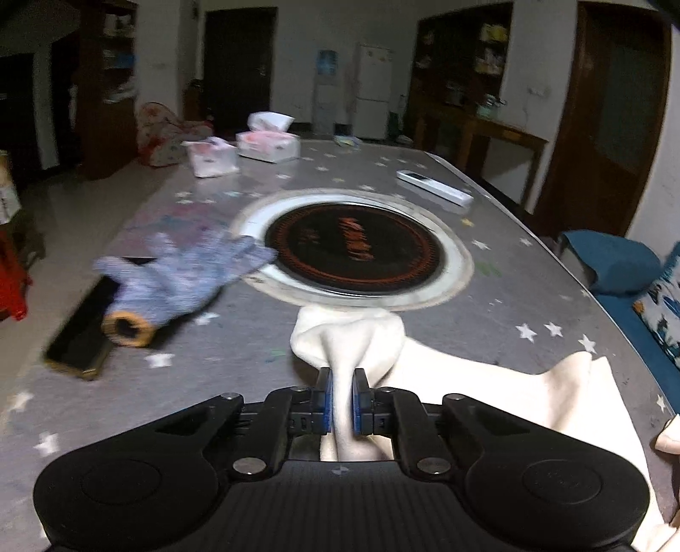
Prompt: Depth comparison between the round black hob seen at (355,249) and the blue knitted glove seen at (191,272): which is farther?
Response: round black hob

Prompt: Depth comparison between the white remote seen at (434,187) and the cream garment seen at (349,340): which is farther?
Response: white remote

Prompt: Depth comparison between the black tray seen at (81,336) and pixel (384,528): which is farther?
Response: black tray seen at (81,336)

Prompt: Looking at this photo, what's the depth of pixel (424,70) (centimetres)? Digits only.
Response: 351.6

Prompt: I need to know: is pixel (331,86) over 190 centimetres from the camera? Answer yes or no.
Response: Yes.

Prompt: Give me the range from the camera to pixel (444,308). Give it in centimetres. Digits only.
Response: 30.3

